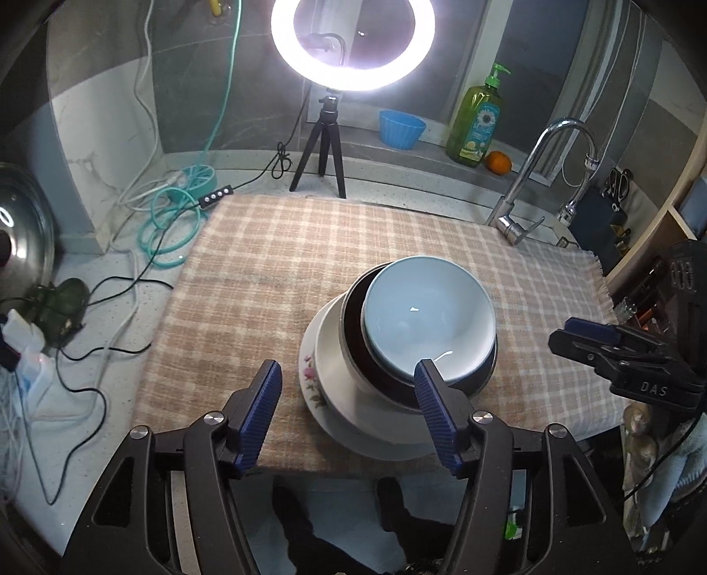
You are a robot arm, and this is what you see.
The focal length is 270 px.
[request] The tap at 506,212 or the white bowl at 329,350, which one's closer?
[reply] The white bowl.
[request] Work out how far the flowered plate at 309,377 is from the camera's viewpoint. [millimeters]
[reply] Roughly 258 mm from the viewpoint.
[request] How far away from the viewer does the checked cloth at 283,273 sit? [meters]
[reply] Looks like 0.357 m.
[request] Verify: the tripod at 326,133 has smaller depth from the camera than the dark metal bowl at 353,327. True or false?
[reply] false
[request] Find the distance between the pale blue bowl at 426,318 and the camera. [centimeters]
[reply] Roughly 22.7 cm.
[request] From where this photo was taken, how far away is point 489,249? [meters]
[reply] Estimated at 0.474 m.
